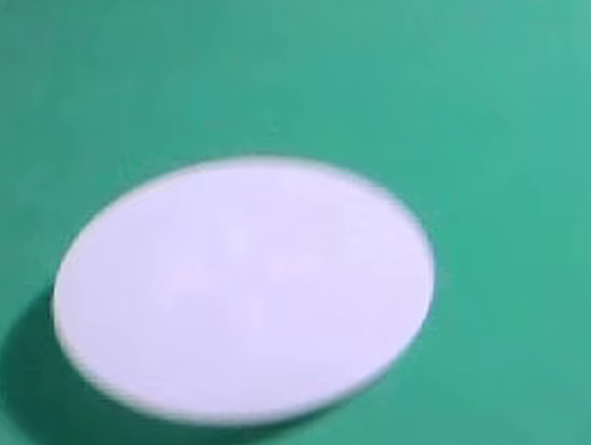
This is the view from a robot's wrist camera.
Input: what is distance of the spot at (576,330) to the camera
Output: 0.317 m
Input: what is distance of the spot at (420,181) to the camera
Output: 0.390 m
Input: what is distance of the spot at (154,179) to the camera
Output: 0.421 m
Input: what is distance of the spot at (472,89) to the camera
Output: 0.434 m
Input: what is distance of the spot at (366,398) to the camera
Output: 0.311 m
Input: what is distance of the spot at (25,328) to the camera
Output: 0.363 m
